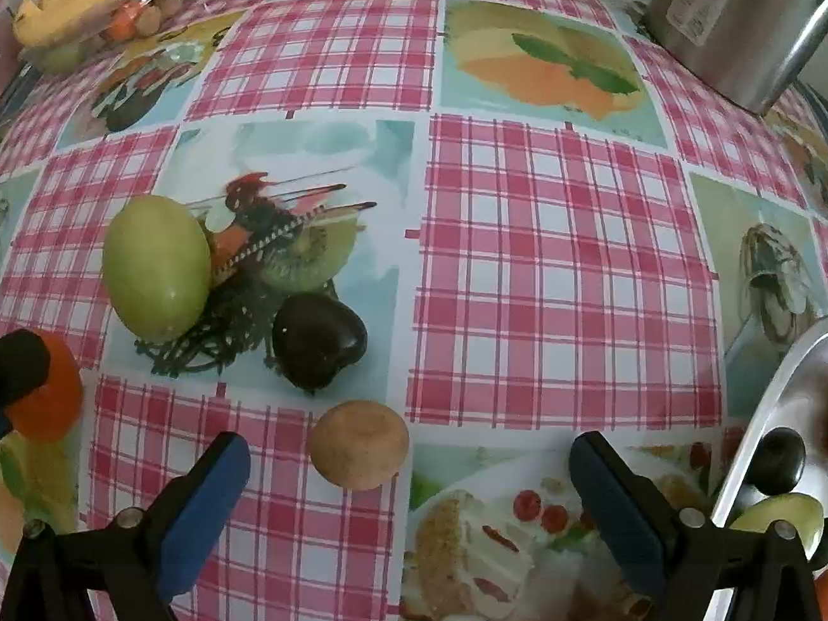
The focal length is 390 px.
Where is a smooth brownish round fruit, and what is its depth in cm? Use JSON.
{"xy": [361, 440], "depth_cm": 9.2}
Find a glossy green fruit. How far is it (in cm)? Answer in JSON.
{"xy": [156, 260], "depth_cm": 9.4}
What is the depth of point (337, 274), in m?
0.13
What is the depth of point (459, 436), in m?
0.11
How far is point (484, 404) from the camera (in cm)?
11.3
